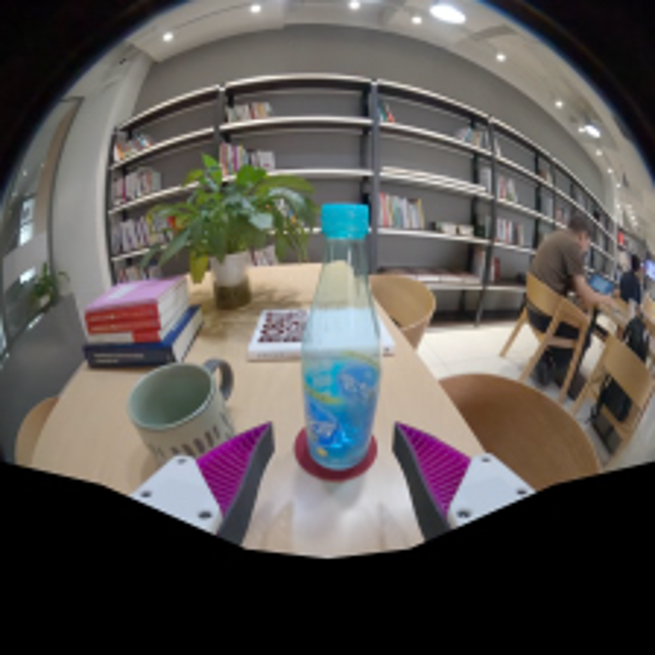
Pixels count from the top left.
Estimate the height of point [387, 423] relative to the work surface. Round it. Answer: 0cm
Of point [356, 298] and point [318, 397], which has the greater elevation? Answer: Point [356, 298]
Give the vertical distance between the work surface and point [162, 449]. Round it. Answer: 7cm
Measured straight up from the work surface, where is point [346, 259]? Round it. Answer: 20cm
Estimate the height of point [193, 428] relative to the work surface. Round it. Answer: 8cm
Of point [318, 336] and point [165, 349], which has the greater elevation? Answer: Point [318, 336]
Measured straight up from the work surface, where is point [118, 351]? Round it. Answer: 4cm
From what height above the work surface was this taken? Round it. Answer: 23cm
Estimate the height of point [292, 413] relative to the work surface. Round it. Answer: 0cm
